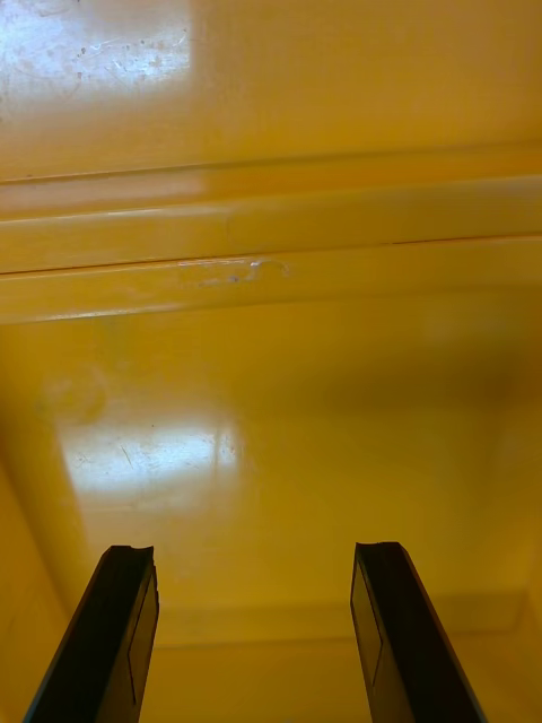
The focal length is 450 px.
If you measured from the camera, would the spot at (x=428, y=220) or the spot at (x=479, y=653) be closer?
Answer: the spot at (x=428, y=220)
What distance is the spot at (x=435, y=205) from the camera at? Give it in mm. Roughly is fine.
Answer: 115 mm
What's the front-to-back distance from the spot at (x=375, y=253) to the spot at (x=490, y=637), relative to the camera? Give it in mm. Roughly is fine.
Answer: 172 mm
